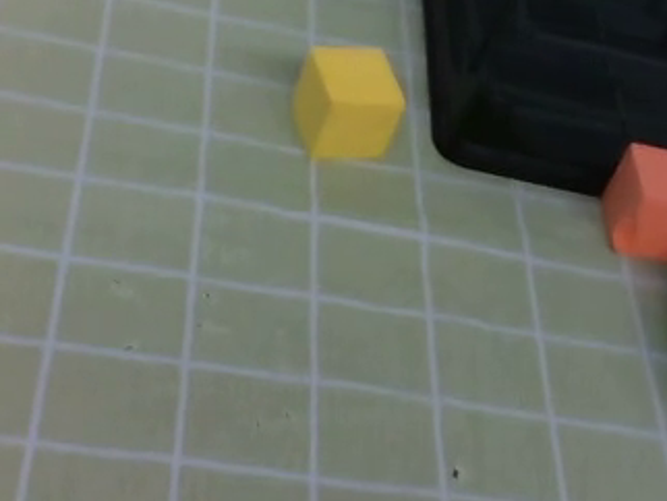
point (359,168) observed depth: 56.5 centimeters
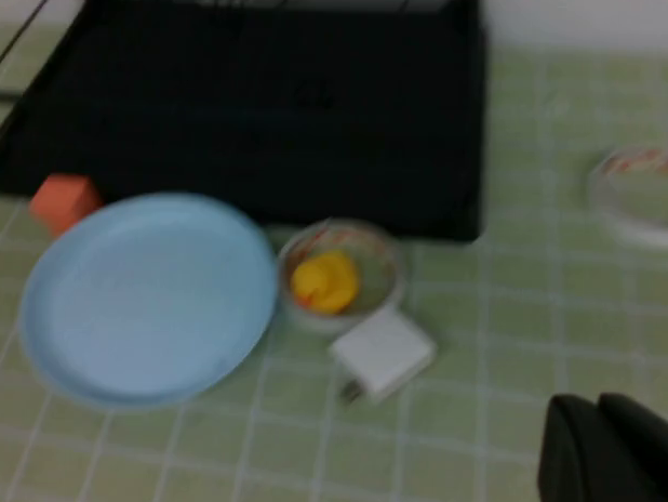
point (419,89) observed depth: 58.5 centimeters
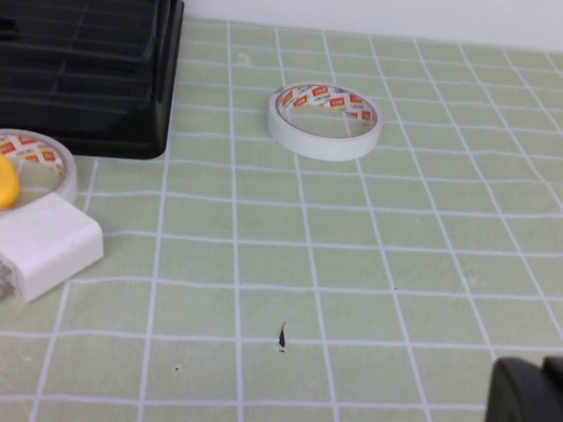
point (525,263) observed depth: 43.8 centimeters
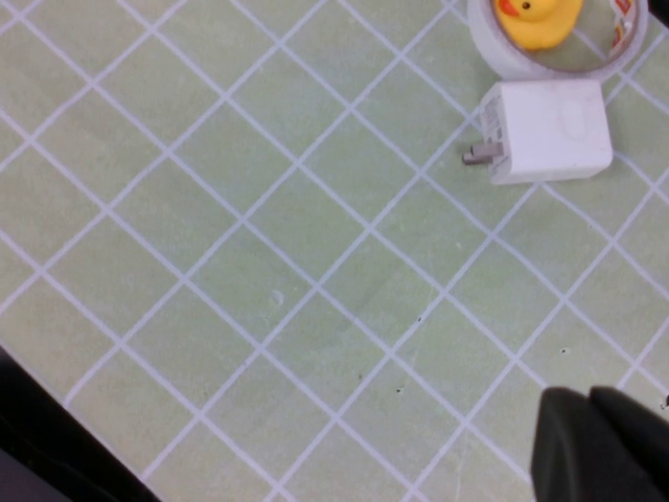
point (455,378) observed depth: 30.5 centimeters
